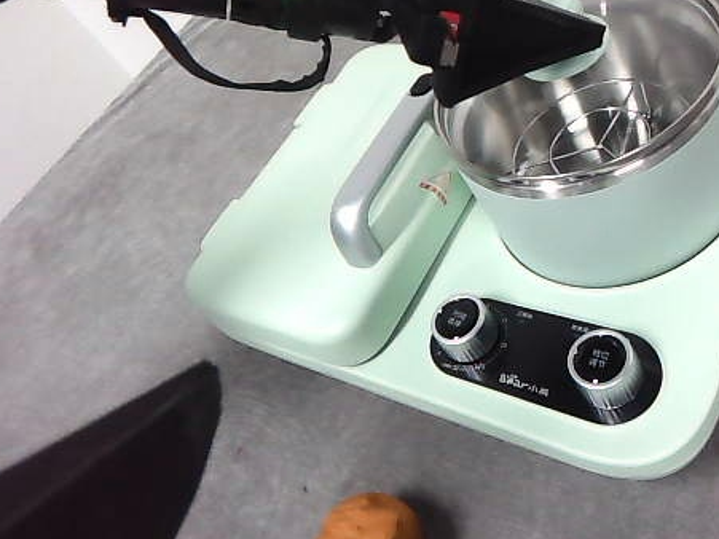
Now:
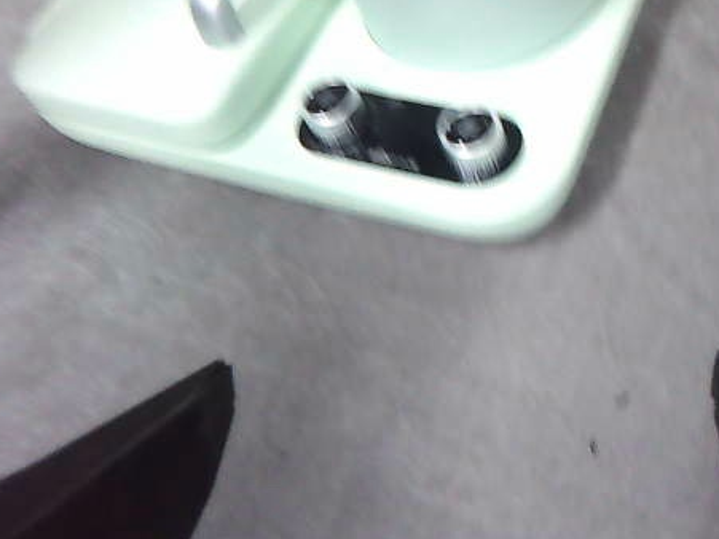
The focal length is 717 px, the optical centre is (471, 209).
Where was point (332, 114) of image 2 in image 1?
[463, 330]
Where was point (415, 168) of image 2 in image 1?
[545, 394]
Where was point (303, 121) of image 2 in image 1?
[434, 339]
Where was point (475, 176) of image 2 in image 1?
[609, 407]
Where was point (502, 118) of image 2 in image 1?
[637, 342]
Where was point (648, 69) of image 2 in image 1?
out of view
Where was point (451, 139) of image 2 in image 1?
[581, 370]
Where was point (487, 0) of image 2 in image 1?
[612, 225]
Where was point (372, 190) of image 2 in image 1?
[502, 418]
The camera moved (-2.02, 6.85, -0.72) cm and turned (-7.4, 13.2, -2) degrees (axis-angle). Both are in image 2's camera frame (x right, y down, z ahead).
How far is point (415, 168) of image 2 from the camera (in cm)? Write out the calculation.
Same point in image 1: (545, 394)
Lens distortion: small
Corrected for the turn = (545, 394) rotated by (7.4, -13.2, 2) degrees = (374, 298)
Parallax in y = 298 − 168 = 130 px
Pixels from centre = 298 − 209 = 89 px
Depth = (focal length × move down − pixels from centre × move ahead) ÷ parallax = (717 × 6.85 − 89 × (-0.72)) ÷ 130 = (4911.45 − (-64.08)) ÷ 130 = 4975.53 ÷ 130 = 38.3 cm
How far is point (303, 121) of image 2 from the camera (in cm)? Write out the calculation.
Same point in image 1: (434, 339)
Lens distortion: small
Corrected for the turn = (434, 339) rotated by (7.4, -13.2, 2) degrees = (262, 244)
Parallax in y = 244 − 121 = 123 px
Pixels from centre = 244 − 209 = 35 px
Depth = (focal length × move down − pixels from centre × move ahead) ÷ parallax = (717 × 6.85 − 35 × (-0.72)) ÷ 123 = (4911.45 − (-25.2)) ÷ 123 = 4936.65 ÷ 123 = 40.1 cm
